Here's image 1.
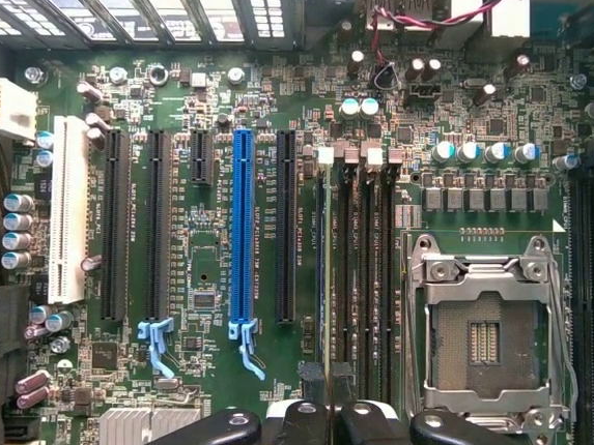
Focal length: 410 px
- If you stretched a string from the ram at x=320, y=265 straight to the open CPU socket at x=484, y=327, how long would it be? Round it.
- 0.08m
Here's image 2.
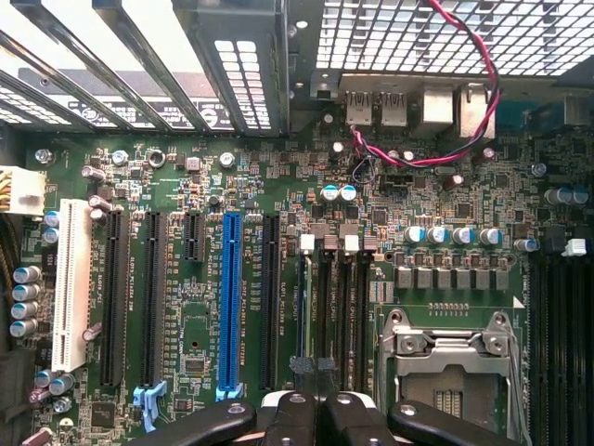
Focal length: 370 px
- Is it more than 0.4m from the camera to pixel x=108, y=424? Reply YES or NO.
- NO
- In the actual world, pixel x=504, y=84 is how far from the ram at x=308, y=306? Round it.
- 0.14m
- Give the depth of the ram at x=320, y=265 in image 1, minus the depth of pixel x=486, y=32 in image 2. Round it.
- 0.06m
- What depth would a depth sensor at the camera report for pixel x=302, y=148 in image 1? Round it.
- 0.20m
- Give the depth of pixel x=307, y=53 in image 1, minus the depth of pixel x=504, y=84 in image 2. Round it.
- 0.03m
